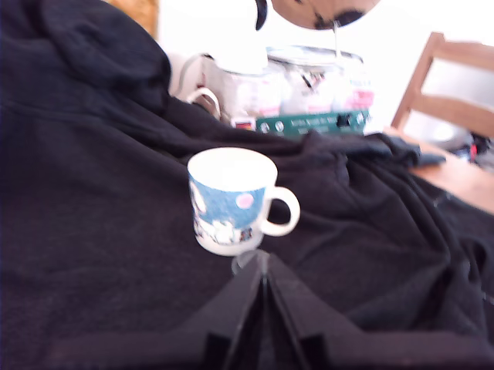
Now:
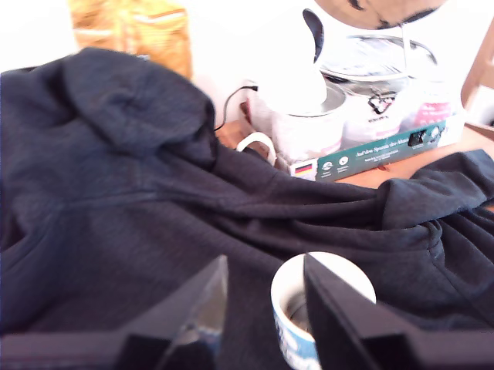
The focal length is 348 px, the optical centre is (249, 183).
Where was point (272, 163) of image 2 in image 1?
[216, 118]
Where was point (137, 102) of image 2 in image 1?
[99, 37]
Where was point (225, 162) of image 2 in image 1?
[173, 110]
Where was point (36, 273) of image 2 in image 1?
out of view
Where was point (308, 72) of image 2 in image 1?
[250, 36]
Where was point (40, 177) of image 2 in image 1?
out of view
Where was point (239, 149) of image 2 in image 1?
[188, 101]
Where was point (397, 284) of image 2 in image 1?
[306, 196]
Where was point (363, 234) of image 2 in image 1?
[283, 161]
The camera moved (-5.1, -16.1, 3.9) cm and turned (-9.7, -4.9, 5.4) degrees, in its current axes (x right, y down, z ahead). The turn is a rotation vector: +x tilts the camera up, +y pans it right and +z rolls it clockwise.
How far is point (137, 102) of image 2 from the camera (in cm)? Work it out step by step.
Same point in image 1: (99, 37)
Lens distortion: small
With the camera's turn undone = (99, 37) rotated by (9.7, 4.9, -5.4) degrees = (106, -17)
Disparity in y = -17 - 102 = -119 px
Pixels from centre = -17 - 183 = -200 px
Depth = (focal length · move down - pixels from centre · move ahead) / disparity = (348 · (-16.1) - (-200) · 3.9) / (-119) = (-5602.8 - (-780)) / (-119) = -4822.8 / (-119) = 40.5 cm
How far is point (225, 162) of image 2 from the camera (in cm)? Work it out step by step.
Same point in image 1: (173, 110)
Lens distortion: small
With the camera's turn undone = (173, 110) rotated by (9.7, 4.9, -5.4) degrees = (191, 54)
Disparity in y = 54 - 162 = -108 px
Pixels from centre = 54 - 183 = -129 px
Depth = (focal length · move down - pixels from centre · move ahead) / disparity = (348 · (-16.1) - (-129) · 3.9) / (-108) = (-5602.8 - (-503.1)) / (-108) = -5099.7 / (-108) = 47.2 cm
